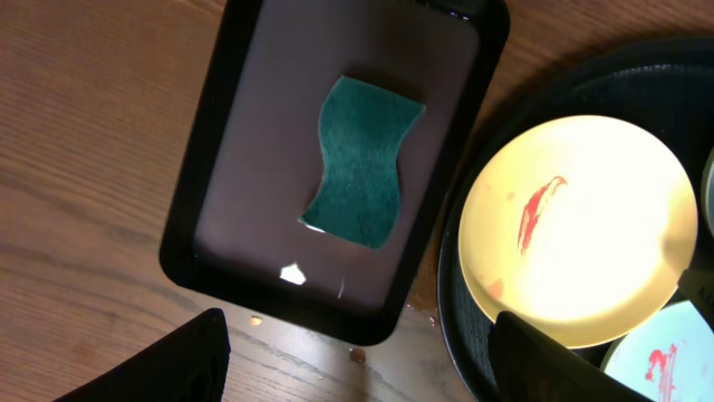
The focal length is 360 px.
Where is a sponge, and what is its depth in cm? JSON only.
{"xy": [368, 116], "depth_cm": 26.3}
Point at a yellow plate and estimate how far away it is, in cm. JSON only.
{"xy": [578, 227], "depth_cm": 29.7}
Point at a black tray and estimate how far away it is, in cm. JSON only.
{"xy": [645, 85], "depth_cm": 28.1}
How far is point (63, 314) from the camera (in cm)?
31.8
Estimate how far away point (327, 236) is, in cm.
30.3
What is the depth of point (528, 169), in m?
0.288
